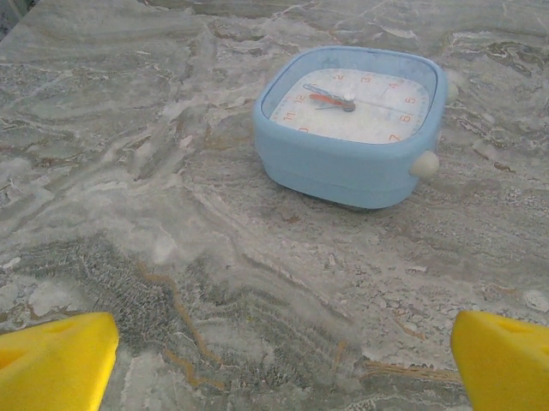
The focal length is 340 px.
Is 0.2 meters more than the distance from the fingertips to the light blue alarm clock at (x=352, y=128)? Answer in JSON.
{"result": true}
